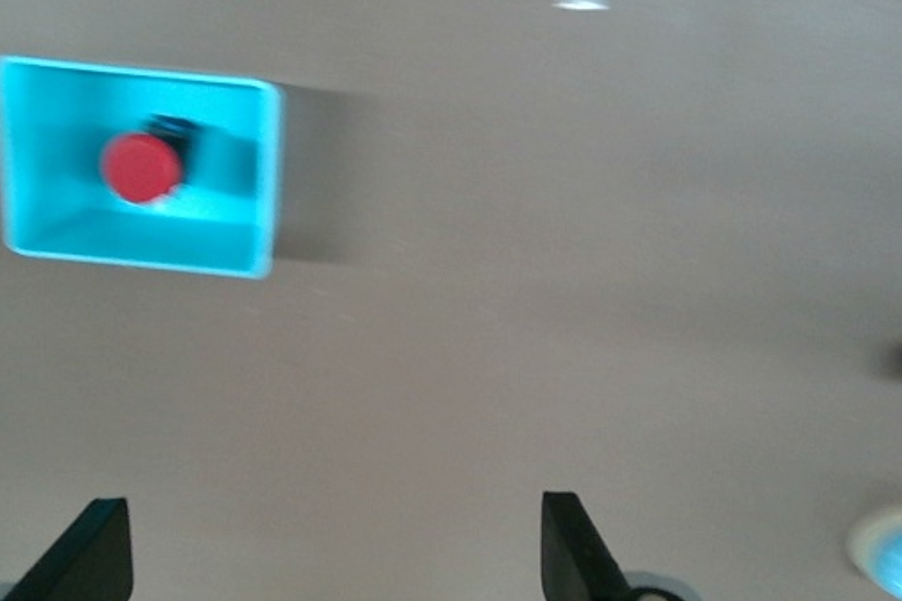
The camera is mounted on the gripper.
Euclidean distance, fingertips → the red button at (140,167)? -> 25.0 cm.
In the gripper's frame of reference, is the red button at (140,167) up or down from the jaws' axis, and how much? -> Up by 8.6 cm.
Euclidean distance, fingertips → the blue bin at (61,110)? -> 34.3 cm.
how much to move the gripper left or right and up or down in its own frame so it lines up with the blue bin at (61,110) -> Left by 18.3 cm and up by 12.2 cm.
